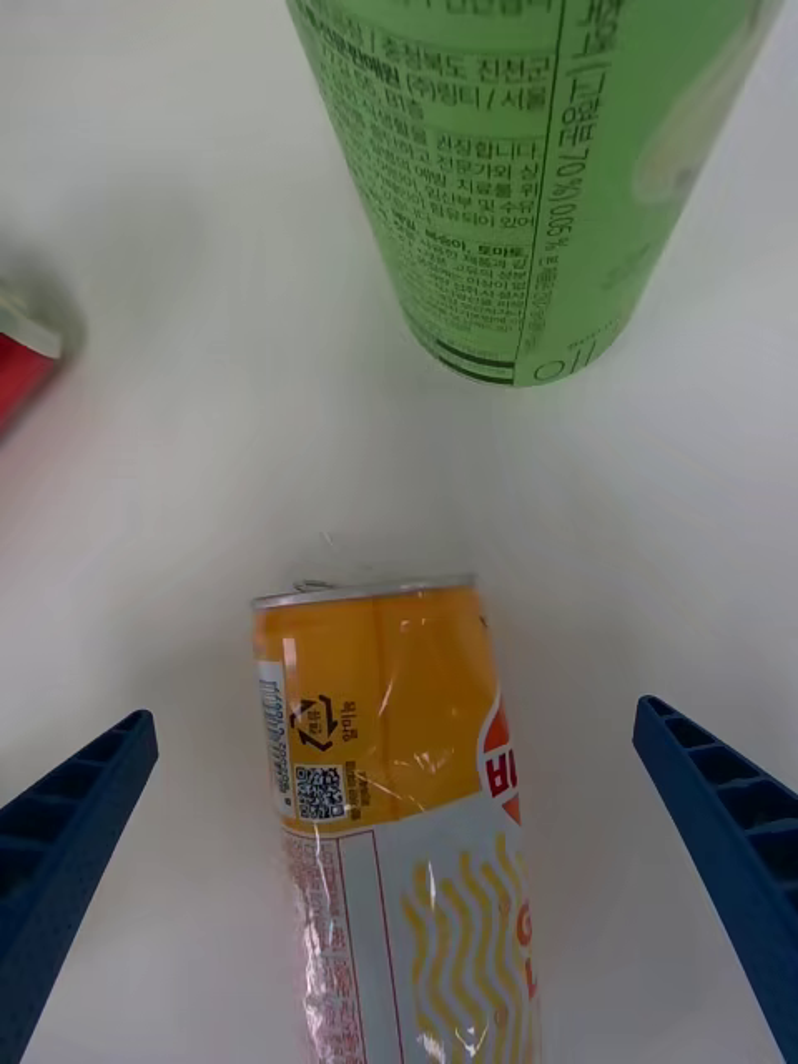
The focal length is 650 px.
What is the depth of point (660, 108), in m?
0.072
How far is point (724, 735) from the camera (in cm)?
16.2
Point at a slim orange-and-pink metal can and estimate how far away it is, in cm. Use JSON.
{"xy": [399, 798], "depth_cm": 12.5}
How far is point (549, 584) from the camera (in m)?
0.171
